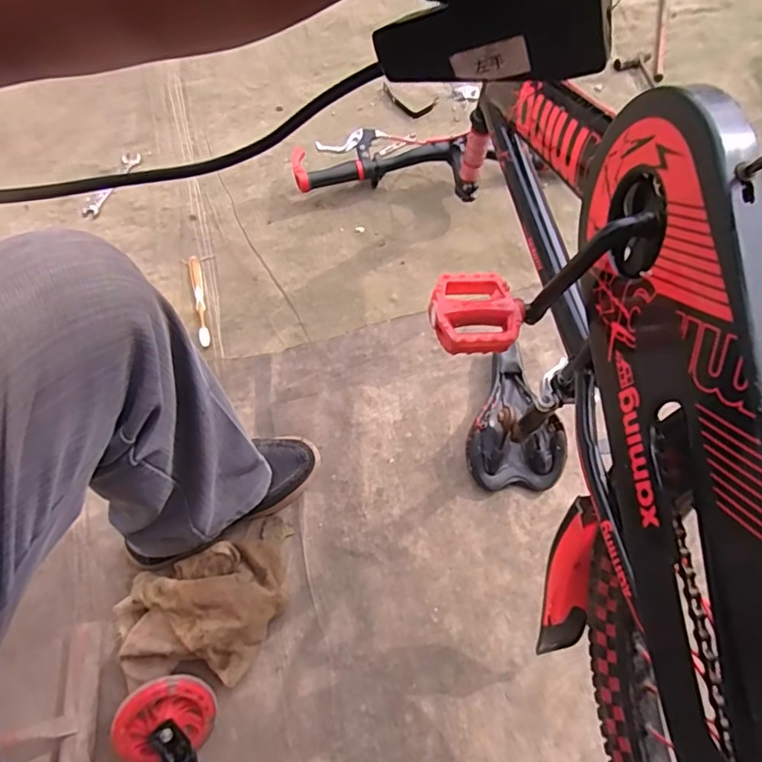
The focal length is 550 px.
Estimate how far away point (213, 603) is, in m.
0.636
